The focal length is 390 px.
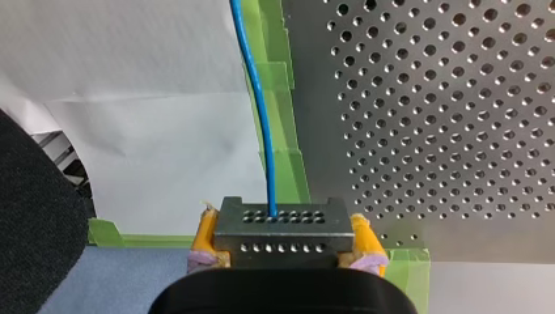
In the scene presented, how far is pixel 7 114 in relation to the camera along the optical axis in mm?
467

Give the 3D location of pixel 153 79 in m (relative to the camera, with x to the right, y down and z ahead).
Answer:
(-0.122, -0.086, 0.383)

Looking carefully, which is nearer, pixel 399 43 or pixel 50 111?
pixel 399 43

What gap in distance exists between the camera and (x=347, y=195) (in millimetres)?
402

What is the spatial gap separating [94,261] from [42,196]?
19.1 cm

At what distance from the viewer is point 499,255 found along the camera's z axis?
0.403 m

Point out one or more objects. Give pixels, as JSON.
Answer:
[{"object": "blue cable", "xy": [262, 110]}, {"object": "dark grey connector", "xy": [282, 223]}]

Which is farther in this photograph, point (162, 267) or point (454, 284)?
point (162, 267)

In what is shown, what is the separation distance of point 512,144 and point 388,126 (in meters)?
0.101

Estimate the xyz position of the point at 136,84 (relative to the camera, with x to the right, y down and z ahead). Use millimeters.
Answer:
(-143, -84, 396)

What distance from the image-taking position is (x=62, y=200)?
1.619 ft

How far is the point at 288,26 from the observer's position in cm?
31.1

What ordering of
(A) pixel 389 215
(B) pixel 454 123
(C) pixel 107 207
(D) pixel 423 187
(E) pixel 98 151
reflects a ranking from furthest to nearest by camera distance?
(C) pixel 107 207 > (E) pixel 98 151 > (A) pixel 389 215 > (D) pixel 423 187 > (B) pixel 454 123

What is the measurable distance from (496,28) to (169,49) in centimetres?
26.3

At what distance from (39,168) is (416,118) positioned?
1.408ft

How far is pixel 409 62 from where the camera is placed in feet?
1.002

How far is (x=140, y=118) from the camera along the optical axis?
42.2 centimetres

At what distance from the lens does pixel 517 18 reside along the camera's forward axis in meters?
0.271
